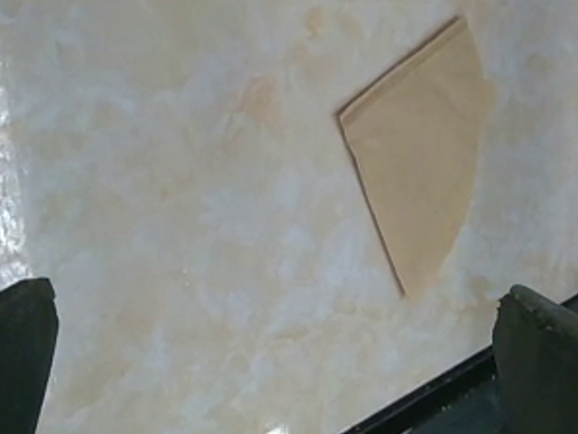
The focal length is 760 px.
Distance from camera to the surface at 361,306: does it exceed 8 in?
yes
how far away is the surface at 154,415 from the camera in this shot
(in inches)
~12.2 in
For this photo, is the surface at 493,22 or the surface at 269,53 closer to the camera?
the surface at 269,53
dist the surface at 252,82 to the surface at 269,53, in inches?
~0.6 in
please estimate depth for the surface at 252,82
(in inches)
~12.7 in
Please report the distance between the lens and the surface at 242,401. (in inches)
~13.5 in
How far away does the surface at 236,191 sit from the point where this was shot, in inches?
~12.7 in
